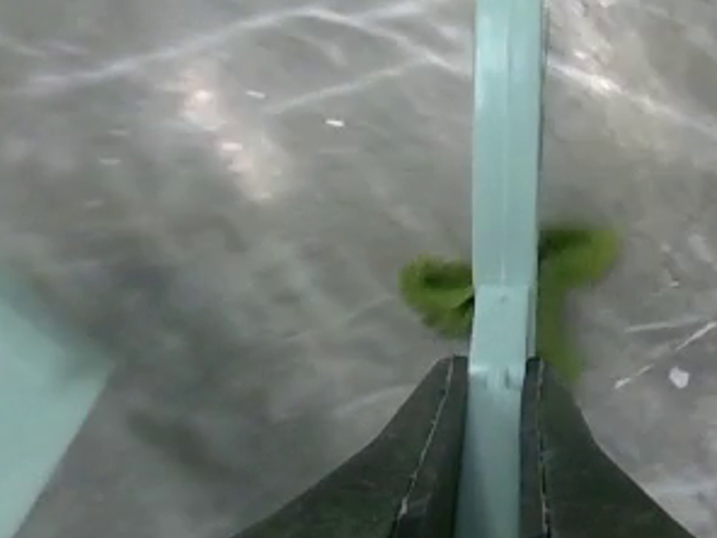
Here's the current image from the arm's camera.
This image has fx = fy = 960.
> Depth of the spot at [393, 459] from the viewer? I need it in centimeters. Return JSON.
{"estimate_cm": 9.9}
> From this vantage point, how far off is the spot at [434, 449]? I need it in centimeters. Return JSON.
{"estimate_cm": 10.2}
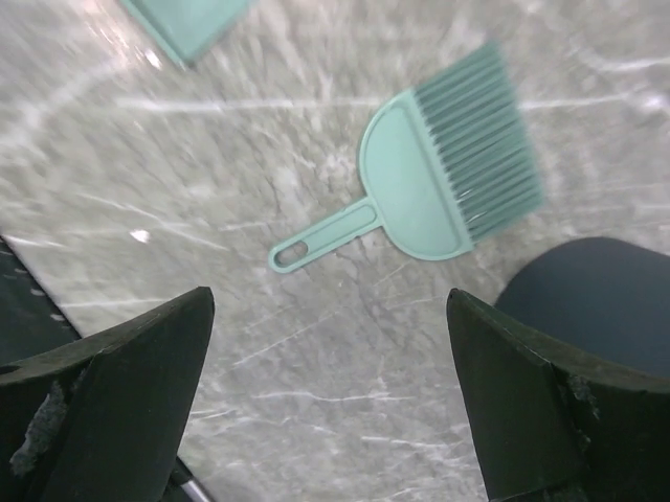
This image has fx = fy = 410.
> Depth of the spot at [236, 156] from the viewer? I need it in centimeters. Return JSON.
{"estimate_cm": 25.7}
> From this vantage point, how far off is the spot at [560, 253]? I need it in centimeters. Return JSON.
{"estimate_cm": 30.7}
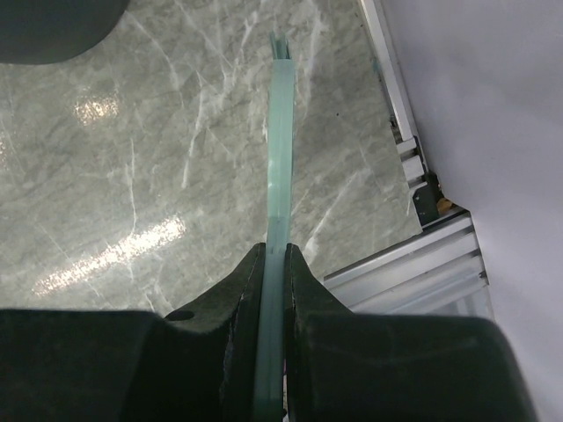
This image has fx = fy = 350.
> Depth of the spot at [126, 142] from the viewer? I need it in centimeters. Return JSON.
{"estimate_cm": 28.4}
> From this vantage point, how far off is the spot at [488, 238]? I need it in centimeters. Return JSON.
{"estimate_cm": 33.4}
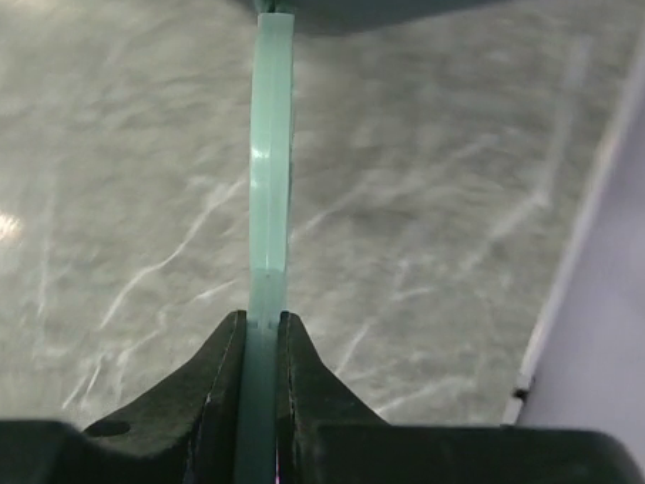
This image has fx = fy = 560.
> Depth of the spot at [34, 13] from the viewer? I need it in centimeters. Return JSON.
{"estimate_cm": 27.1}
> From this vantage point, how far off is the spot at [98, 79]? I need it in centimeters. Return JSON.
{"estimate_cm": 28.5}
